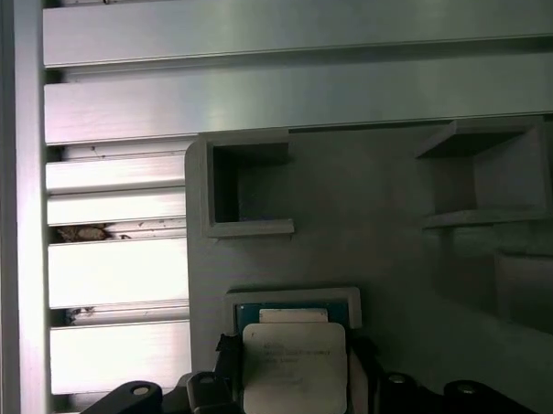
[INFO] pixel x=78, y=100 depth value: 17.8 cm
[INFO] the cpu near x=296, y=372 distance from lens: 14.2 cm
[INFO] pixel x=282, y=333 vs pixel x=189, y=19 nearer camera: Pixel x=282, y=333
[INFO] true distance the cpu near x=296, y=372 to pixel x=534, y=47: 19.5 cm
